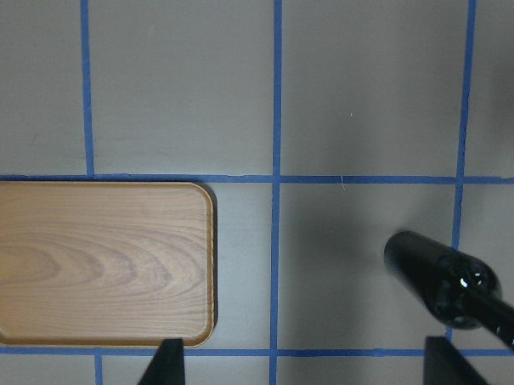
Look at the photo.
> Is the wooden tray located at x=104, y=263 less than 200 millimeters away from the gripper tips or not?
No.
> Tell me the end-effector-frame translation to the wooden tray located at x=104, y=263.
Left 236 millimeters / down 60 millimeters / forward 364 millimeters.
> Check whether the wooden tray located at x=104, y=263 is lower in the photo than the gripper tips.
No.
